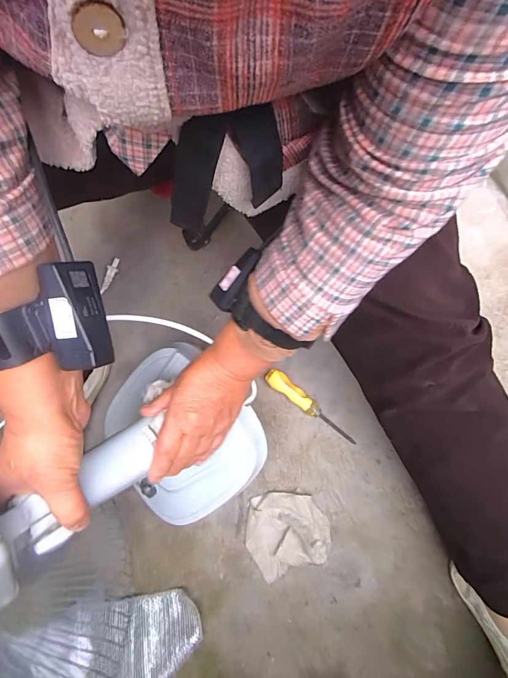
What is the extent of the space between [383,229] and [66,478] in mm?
294

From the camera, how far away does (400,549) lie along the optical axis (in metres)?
0.565

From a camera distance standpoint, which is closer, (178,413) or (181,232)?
(178,413)

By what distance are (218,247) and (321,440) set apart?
0.387m

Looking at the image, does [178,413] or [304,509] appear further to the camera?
[304,509]

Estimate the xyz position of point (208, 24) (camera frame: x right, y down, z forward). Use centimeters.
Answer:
(-1.8, -12.2, 13.9)

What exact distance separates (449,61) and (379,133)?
4.7 cm

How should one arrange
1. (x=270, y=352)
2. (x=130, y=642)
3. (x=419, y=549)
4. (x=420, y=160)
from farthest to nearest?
(x=419, y=549) → (x=130, y=642) → (x=270, y=352) → (x=420, y=160)

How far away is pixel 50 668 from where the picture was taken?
46.7 centimetres

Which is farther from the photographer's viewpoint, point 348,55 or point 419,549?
point 419,549

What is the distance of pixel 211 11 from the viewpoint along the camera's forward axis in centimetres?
13.4

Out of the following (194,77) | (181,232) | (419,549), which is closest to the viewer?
(194,77)

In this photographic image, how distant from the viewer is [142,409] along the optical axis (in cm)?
38.6

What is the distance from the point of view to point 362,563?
55.3 centimetres

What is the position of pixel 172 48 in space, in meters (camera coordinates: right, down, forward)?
(-0.035, -0.124, 0.152)

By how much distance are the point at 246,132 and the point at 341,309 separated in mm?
156

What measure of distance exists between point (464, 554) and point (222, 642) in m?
0.363

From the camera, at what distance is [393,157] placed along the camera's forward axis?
0.209 metres

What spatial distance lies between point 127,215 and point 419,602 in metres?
0.803

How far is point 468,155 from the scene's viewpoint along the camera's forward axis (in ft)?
0.658

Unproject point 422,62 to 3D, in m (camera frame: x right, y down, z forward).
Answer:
(0.077, -0.126, 0.163)

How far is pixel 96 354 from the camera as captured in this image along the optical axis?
23.5 cm

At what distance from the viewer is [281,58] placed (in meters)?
0.154
